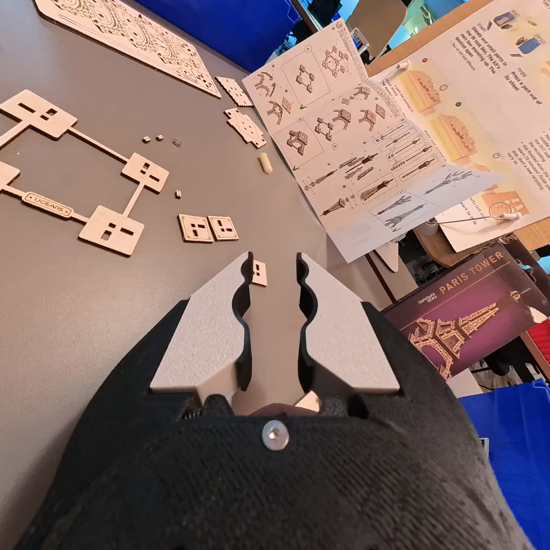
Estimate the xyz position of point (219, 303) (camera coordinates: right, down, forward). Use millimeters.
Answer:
(-22, 11, 92)

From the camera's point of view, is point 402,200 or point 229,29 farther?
point 229,29

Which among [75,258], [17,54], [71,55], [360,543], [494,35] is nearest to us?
[360,543]

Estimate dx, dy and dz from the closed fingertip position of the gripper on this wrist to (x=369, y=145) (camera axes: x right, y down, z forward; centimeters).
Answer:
(12.8, -16.2, 16.1)

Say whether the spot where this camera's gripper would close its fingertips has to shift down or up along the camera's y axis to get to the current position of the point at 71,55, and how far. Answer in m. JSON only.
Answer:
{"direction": "up", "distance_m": 0.151}

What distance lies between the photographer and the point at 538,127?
0.276 metres

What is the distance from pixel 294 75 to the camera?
336mm

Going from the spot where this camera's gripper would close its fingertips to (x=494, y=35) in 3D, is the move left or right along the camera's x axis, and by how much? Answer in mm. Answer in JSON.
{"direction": "right", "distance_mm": 288}

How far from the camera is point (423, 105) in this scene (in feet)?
1.051

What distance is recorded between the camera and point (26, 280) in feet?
0.338

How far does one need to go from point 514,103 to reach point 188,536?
18.63 inches

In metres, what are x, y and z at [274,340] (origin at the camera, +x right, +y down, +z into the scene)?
(0.000, 0.051, 0.178)

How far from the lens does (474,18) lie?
314 mm

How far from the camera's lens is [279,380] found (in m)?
0.165

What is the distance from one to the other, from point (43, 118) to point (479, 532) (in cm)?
24.3

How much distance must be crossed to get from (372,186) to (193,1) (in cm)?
32.1

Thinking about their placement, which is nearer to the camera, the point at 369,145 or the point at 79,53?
the point at 79,53

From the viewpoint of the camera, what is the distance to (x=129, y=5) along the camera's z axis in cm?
25.4

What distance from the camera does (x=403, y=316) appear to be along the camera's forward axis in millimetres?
256

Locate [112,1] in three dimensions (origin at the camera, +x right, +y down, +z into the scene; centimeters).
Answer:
(-16.4, -27.6, 23.3)

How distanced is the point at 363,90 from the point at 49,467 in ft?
1.511

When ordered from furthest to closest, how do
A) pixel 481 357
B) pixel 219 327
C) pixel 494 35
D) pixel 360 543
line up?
pixel 494 35
pixel 481 357
pixel 219 327
pixel 360 543

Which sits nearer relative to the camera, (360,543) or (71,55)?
(360,543)

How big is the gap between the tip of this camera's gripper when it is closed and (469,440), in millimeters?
121

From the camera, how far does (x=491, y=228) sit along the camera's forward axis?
27.6 cm

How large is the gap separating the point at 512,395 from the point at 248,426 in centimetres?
41.4

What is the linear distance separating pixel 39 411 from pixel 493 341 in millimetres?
361
